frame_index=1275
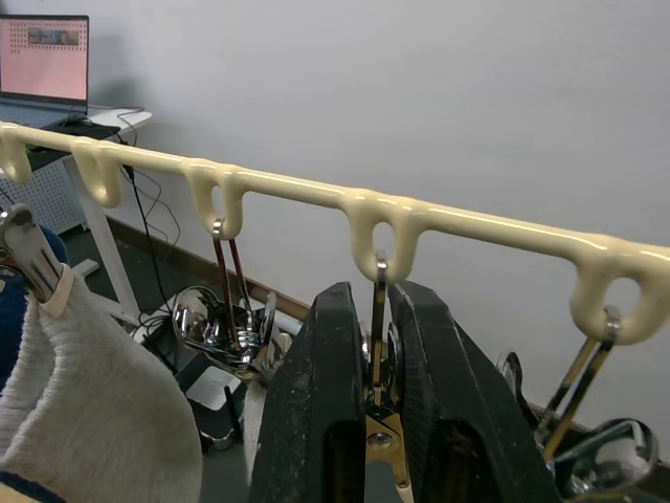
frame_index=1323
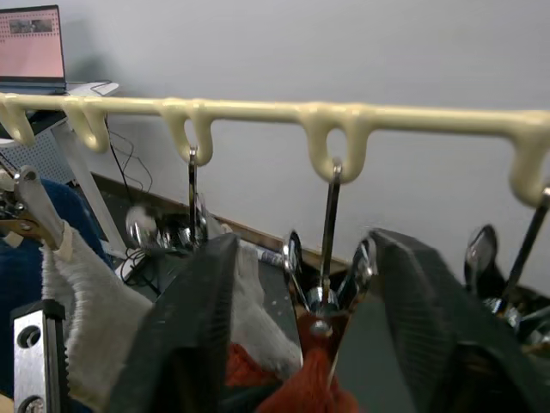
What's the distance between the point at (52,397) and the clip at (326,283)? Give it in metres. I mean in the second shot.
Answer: 0.106 meters.
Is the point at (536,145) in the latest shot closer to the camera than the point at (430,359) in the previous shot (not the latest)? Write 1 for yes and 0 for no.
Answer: 0
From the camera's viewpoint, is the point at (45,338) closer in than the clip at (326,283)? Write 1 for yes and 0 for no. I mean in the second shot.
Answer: 0
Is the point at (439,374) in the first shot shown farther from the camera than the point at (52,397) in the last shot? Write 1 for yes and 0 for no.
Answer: 0
